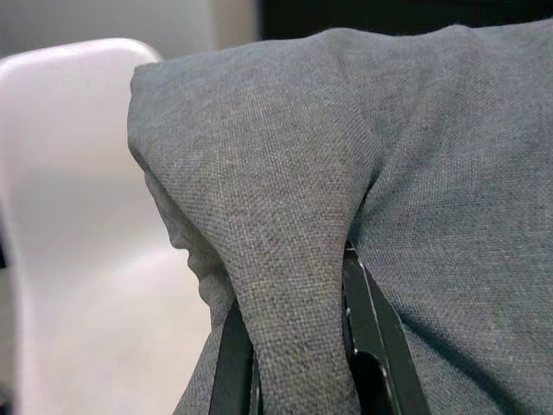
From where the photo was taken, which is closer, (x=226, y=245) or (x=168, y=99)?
(x=226, y=245)

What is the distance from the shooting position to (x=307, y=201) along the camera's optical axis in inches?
3.08

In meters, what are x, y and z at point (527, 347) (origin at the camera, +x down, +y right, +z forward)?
(0.033, 0.058, 0.082)

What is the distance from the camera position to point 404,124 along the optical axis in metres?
0.114

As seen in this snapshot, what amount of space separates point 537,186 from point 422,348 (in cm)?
6.3

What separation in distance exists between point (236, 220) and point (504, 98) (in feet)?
0.355

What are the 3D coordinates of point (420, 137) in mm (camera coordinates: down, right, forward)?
(-22, 45, 112)

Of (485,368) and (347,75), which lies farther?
(347,75)

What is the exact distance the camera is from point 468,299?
0.090 metres

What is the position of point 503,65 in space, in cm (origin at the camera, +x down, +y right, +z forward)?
(-5.3, 8.4, 13.2)

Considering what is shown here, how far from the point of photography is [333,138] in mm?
92

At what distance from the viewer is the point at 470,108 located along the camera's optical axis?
0.118 metres

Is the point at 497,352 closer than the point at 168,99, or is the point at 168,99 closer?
the point at 497,352

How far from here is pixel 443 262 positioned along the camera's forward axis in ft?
0.316

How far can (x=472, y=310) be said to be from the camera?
0.088 m

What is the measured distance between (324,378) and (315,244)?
2.5cm

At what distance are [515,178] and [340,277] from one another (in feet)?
0.236

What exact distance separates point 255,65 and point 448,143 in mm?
69

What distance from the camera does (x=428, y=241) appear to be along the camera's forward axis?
100mm

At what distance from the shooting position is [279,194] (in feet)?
0.258

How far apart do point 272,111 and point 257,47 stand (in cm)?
4.8
